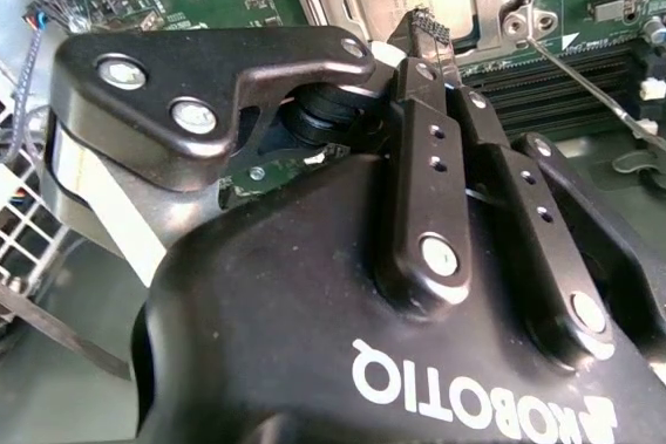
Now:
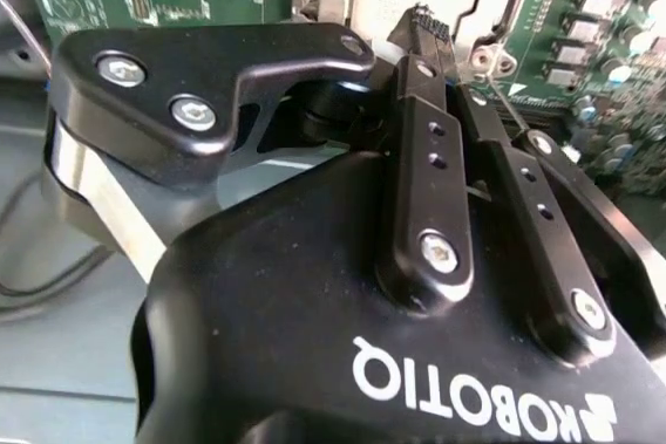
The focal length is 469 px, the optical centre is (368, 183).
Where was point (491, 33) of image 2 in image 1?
out of view
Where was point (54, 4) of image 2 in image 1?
hidden
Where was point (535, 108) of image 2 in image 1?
[598, 51]
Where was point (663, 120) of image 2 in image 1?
out of view
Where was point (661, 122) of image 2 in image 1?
out of view
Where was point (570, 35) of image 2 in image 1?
out of view
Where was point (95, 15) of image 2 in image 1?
hidden
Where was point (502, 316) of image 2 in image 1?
on the gripper
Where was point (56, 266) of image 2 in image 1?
hidden
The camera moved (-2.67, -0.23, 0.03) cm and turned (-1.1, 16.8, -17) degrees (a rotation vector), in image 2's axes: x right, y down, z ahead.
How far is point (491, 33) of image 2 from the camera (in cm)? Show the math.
In image 1: out of view, so can't triangulate
Depth ~ 18.2 cm
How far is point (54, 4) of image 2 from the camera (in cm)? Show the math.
In image 1: hidden, so can't triangulate
Depth ~ 18.2 cm
